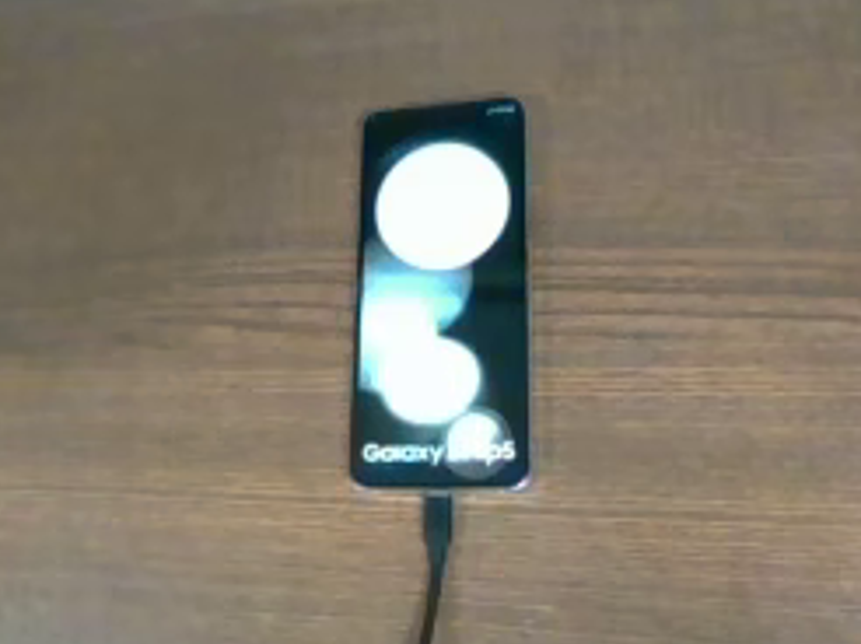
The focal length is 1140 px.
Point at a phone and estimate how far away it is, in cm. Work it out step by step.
Position in the image: (442, 327)
Edge pixels: (440, 106), (440, 488)
Size in pixels = 488 - 106 = 382 px
Actual size ≈ 16.5 cm
Distance = focal length · actual size / size in pixels = 1140 · 16.5 / 382 = 49.2 cm
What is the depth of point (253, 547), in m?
0.454
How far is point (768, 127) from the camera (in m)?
0.455
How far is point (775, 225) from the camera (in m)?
0.440
